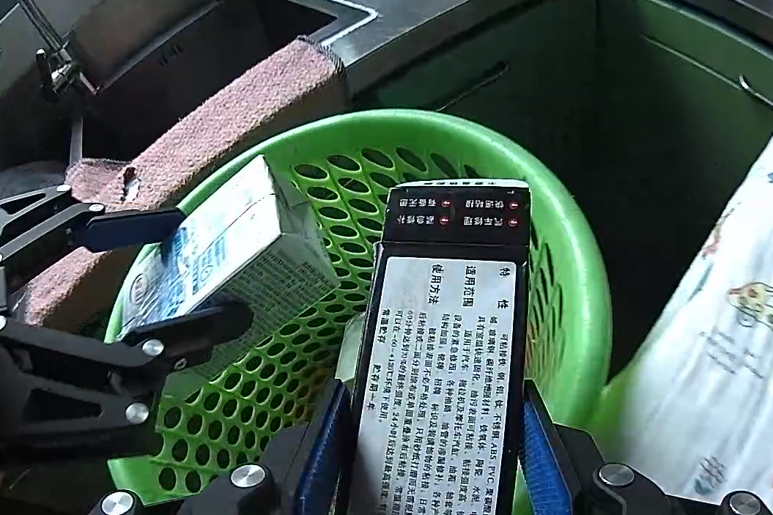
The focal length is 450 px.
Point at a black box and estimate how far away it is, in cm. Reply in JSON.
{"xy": [434, 436], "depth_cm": 10.4}
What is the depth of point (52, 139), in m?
0.49
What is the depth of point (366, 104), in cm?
39.7
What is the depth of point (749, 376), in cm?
15.0
